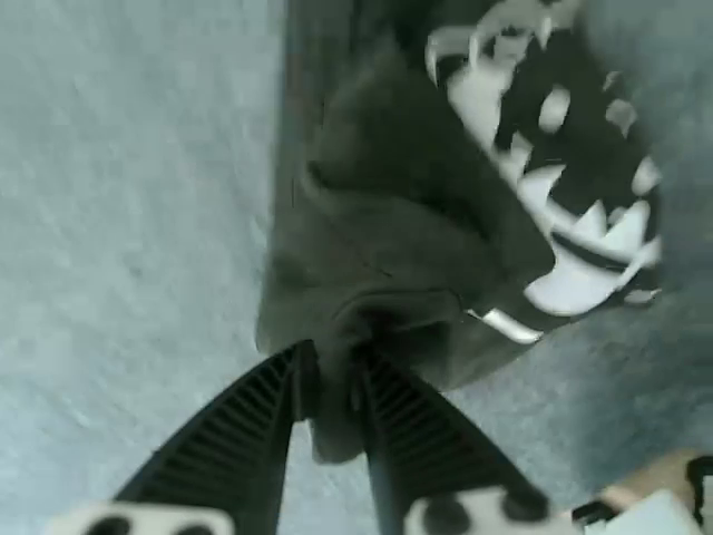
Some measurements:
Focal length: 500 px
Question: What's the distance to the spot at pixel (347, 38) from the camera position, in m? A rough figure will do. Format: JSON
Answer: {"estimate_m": 0.22}

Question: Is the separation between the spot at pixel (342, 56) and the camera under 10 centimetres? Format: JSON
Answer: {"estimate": false}

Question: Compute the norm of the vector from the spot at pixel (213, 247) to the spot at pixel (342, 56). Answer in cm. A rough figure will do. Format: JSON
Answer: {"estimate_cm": 11}

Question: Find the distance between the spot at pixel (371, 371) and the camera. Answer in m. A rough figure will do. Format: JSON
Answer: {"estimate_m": 0.12}

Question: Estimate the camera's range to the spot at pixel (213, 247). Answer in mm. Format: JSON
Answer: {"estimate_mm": 261}

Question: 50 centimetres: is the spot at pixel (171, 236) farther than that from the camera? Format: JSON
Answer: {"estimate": false}

